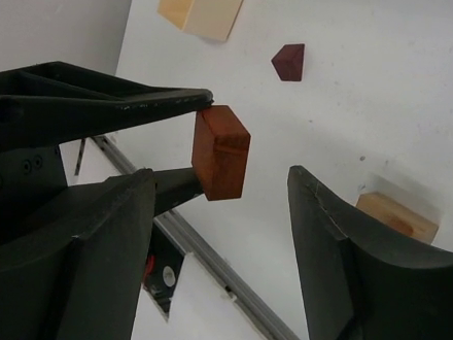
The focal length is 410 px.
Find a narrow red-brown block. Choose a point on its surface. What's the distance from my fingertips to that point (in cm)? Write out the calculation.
Where the fingertips would meet: at (221, 175), depth ~ 14.9 cm
Narrow red-brown block: at (220, 144), depth ~ 15.4 cm
Forward = object depth - fingertip depth = 15.4 - 14.9 = 0.5 cm
Right of the fingertips ~ 0.0 cm
Down from the fingertips ~ -1.1 cm
Total distance = sqrt(forward**2 + right**2 + down**2) = sqrt(0.5**2 + 0.0**2 + (-1.1)**2) = 1.2 cm
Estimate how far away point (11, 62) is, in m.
0.72
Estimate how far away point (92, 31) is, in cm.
79.8
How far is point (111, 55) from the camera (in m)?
0.84
